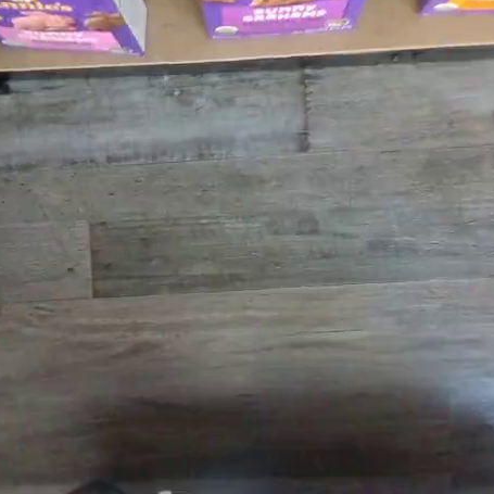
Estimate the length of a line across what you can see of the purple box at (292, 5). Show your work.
Real size ≈ 13.7 cm
Opposite edges: (203, 5), (363, 5)
Size in pixels = 363 - 203 = 160 px
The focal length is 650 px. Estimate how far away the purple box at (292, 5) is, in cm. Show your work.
Distance = focal length * real size / size in pixels = 650 * 13.7 / 160 = 55.7 cm
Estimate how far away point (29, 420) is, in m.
0.710
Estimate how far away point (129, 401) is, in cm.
70.1
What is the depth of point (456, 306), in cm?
67.9
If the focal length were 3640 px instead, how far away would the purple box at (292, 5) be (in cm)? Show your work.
Distance = focal length * real size / size in pixels = 3640 * 13.7 / 160 = 311.7 cm
